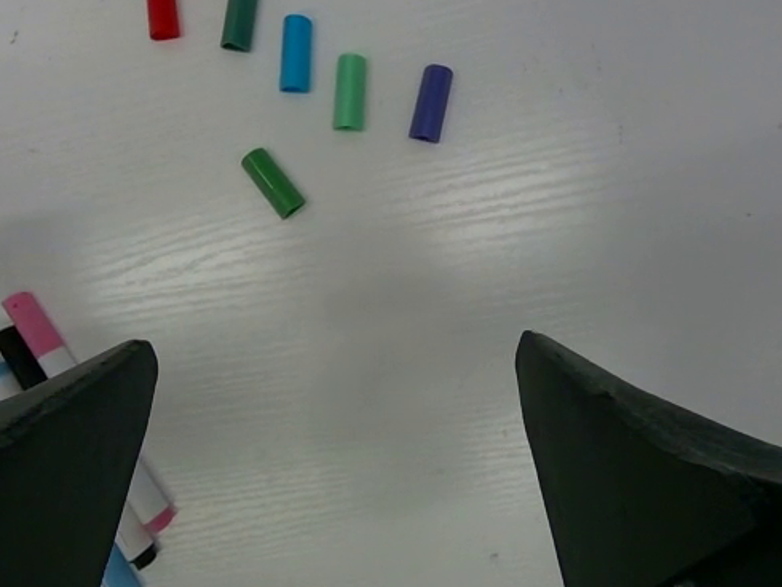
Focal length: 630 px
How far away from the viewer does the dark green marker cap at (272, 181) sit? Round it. ~27 cm
